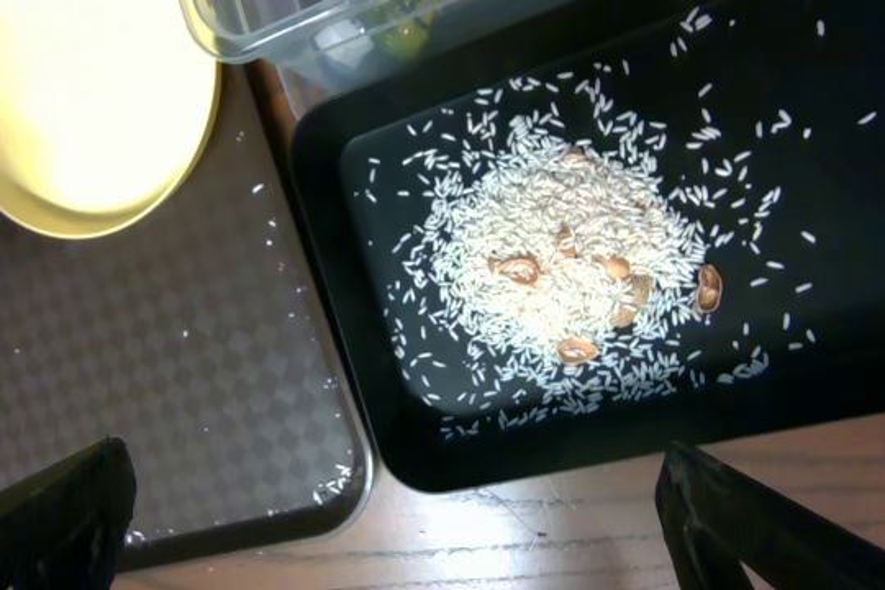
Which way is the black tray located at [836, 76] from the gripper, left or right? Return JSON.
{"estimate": "right"}
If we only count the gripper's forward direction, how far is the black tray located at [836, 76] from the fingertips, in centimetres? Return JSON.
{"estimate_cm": 16.6}
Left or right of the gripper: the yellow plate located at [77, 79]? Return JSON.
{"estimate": "left"}
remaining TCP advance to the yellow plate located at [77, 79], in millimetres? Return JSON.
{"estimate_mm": 259}
